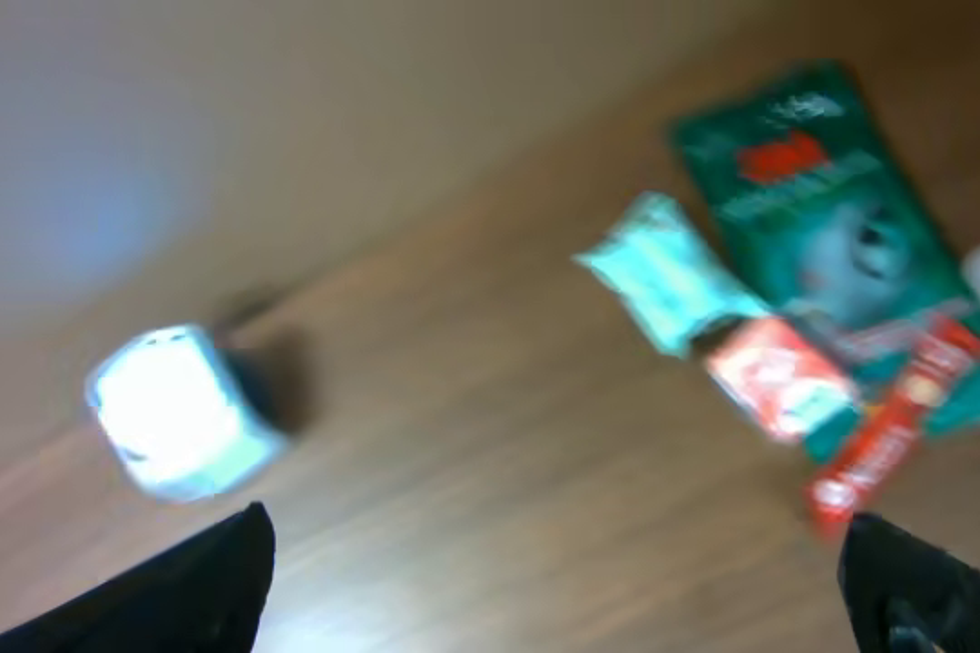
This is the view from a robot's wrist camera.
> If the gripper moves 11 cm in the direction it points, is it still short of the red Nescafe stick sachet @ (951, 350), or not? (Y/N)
Y
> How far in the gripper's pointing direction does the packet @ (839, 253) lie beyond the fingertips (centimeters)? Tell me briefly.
32.6 cm more.
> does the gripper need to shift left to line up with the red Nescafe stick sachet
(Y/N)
N
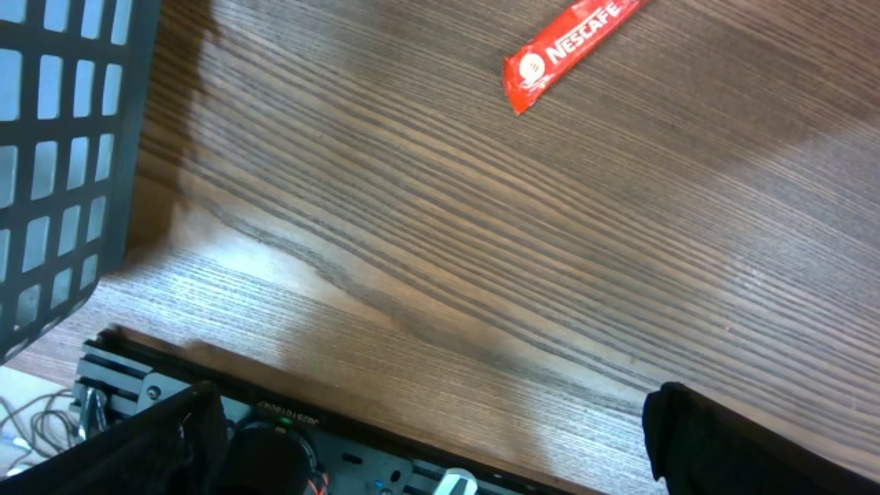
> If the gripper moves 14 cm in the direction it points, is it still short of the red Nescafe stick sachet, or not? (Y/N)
Y
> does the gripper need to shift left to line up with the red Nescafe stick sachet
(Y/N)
N
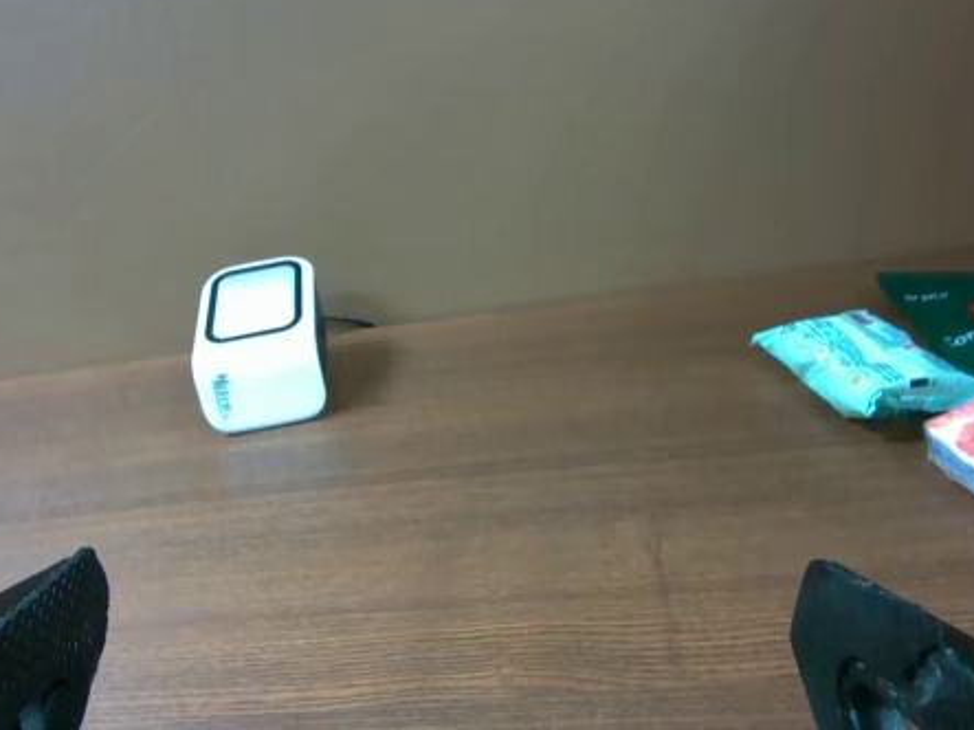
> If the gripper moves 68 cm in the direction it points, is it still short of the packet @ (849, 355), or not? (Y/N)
N
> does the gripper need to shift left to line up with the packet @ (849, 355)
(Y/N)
N
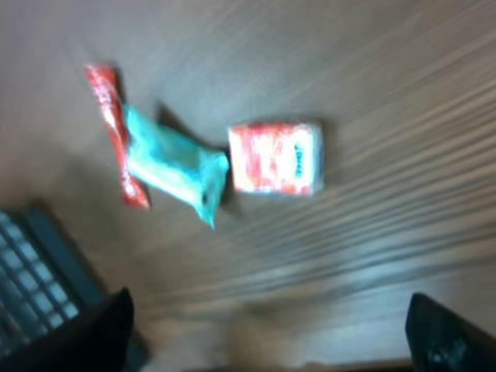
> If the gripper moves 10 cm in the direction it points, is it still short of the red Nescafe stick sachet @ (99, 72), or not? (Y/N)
Y
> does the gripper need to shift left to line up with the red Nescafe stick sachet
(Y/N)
Y
